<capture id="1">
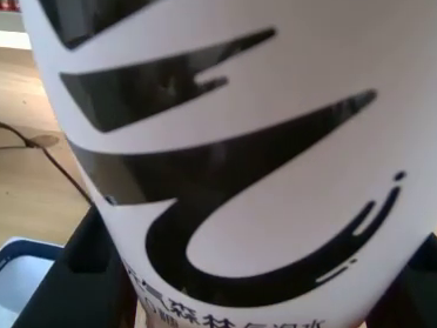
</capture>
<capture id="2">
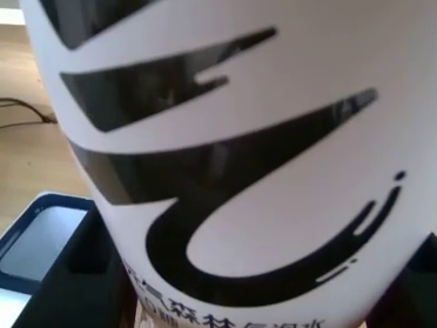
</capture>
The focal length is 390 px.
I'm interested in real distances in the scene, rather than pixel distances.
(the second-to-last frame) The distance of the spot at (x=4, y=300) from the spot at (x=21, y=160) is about 33 centimetres.
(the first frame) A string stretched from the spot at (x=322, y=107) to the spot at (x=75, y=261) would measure 6 centimetres.
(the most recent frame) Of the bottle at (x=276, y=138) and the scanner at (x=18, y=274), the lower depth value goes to the bottle.
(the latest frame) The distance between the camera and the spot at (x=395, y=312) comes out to 8 centimetres.
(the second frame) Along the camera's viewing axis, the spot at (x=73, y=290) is 7 centimetres out.
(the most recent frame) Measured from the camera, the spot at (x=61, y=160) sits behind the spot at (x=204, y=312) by 43 centimetres.
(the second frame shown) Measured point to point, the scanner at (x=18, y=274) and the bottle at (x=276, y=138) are 26 centimetres apart.
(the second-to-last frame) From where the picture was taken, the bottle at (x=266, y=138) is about 5 centimetres away.
